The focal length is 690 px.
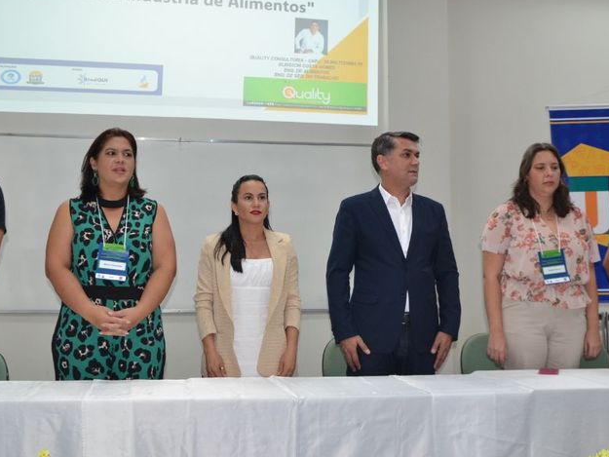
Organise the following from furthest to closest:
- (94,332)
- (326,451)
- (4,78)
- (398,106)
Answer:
(398,106) → (4,78) → (94,332) → (326,451)

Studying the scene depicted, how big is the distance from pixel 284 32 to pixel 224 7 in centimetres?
36

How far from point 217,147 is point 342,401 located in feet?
8.09

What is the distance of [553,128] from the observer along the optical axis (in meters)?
4.73

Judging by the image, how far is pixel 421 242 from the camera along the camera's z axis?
8.96 feet

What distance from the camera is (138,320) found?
231 centimetres

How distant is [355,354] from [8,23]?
2.60 metres

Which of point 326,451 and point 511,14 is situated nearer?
point 326,451

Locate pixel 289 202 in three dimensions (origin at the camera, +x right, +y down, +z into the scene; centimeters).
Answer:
(-9, -16, 409)

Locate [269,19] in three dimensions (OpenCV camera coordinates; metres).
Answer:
(-0.20, -1.20, 3.94)

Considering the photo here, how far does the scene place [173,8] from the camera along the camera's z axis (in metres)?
3.83

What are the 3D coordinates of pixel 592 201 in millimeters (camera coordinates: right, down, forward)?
(1943, -185, 4665)

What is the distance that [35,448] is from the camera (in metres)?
1.66

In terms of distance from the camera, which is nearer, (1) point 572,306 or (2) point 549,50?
(1) point 572,306

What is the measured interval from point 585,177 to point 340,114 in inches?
72.2

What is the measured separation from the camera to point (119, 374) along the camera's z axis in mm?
2326

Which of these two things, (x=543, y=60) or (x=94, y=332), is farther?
(x=543, y=60)

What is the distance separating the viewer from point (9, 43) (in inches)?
144

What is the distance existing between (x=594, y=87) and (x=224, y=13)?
110 inches

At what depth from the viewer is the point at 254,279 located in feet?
9.81

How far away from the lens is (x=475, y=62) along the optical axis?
15.9 ft

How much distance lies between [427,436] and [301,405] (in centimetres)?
34

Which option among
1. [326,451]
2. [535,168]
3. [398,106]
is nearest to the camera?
[326,451]
